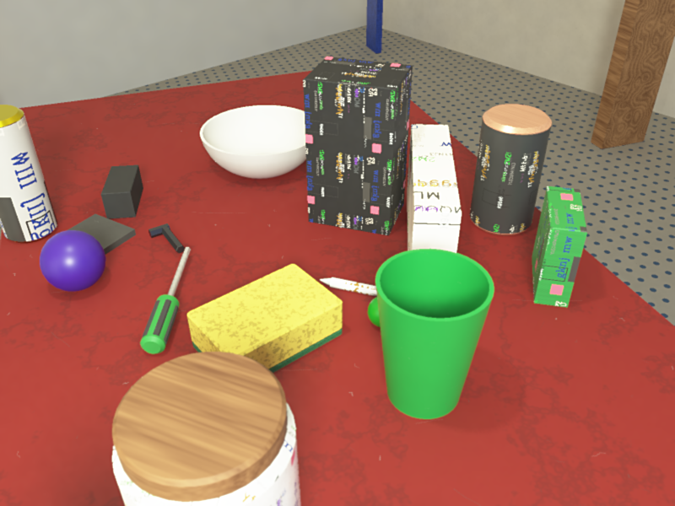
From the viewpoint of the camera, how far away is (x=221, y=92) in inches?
39.59

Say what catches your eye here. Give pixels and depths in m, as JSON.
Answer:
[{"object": "box", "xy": [122, 191], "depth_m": 0.688}, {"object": "jar", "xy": [206, 436], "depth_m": 0.282}]

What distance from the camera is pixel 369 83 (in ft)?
1.939

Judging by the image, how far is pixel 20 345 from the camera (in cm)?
54.2

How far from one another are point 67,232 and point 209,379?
33.7 centimetres

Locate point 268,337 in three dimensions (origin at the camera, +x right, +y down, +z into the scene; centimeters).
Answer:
(-5.3, 6.5, 49.3)

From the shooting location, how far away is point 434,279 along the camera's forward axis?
1.564ft

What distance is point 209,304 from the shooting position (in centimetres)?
52.6

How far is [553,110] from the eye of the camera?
9.003ft

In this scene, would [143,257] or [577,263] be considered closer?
[577,263]

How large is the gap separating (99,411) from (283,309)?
15.9 cm

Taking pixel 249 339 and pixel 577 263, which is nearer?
pixel 249 339

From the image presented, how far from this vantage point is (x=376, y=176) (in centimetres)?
63.7

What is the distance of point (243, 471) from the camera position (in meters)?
0.270

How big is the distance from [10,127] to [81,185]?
17.2cm

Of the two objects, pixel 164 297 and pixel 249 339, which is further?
pixel 164 297

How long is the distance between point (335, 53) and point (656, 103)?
1572 mm

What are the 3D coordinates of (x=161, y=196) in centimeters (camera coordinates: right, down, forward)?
(-20.5, -6.6, 74.4)
